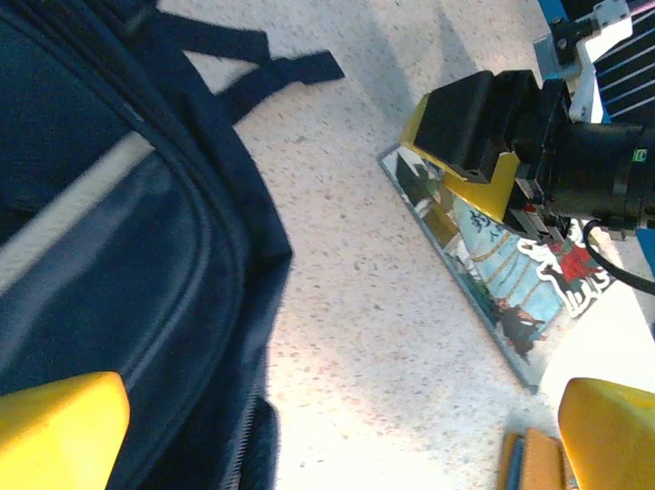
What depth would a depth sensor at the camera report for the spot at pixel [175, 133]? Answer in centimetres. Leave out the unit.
20.9
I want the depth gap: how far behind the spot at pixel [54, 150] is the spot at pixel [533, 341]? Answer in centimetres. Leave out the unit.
21.3
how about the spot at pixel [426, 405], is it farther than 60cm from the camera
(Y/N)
N
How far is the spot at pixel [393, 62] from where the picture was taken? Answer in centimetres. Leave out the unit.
36.5
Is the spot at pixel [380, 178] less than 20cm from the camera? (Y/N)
N
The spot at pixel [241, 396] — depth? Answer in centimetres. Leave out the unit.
18.9
